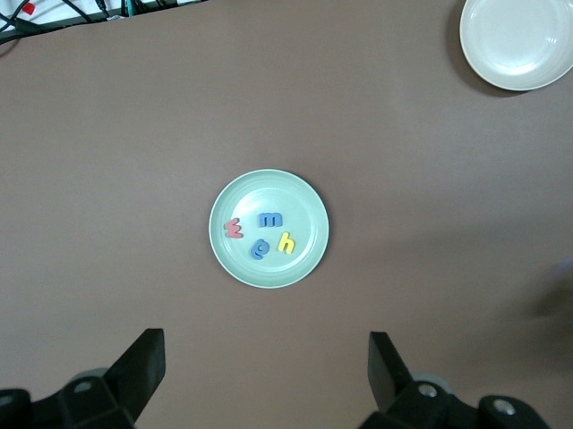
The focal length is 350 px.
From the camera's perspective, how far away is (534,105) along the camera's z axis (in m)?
0.571

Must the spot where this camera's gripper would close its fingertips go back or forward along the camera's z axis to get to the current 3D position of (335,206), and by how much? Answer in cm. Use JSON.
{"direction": "forward", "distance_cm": 43.2}

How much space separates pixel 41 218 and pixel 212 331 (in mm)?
368

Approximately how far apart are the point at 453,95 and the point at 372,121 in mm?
140

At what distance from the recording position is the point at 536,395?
61.0cm

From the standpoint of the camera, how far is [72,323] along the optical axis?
63.1 centimetres

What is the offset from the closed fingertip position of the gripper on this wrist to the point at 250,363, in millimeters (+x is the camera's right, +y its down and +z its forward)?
(-60, 200, 460)

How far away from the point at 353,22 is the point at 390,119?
17.2 cm

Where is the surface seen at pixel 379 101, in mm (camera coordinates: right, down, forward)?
(151, -196, 580)

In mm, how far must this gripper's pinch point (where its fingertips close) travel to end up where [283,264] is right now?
434

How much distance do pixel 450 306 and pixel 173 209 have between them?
0.514m

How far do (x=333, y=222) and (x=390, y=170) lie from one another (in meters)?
0.132

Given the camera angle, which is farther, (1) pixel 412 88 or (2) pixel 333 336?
(2) pixel 333 336

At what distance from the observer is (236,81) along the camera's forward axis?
1.926 feet

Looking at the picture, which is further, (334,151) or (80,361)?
(80,361)

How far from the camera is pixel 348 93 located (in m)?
0.581

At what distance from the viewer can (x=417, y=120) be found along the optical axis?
1.903 ft

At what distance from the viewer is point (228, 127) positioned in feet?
1.946

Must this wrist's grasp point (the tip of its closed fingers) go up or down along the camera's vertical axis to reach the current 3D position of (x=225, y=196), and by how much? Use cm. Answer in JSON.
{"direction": "up", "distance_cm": 10.0}

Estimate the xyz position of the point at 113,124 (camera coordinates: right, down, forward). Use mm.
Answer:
(-307, -164, 601)

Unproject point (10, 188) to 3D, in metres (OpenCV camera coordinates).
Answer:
(-0.500, -0.054, 0.616)

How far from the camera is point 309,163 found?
592mm

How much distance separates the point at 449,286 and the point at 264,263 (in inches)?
12.77

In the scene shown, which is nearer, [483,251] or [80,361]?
[483,251]

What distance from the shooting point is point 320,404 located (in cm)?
62.5
